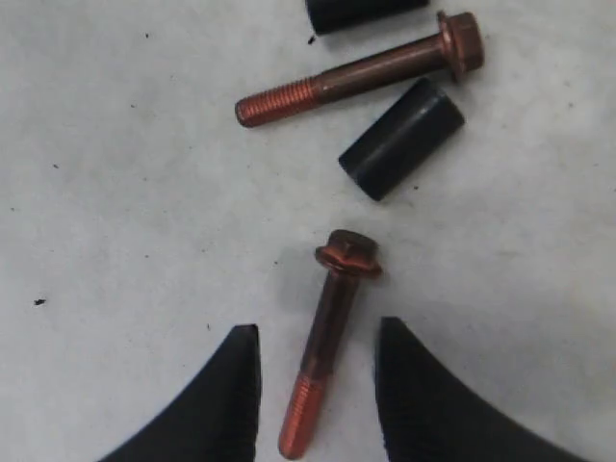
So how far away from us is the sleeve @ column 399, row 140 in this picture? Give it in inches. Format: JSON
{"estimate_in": 5.1}
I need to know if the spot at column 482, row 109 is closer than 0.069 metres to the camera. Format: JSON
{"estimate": false}
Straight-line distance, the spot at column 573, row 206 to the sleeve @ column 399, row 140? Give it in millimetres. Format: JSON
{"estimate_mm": 53}
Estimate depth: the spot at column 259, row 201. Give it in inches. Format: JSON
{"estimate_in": 6.0}
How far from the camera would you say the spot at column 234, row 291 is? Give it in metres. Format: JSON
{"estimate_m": 0.156}
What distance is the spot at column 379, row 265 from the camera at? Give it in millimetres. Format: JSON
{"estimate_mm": 146}
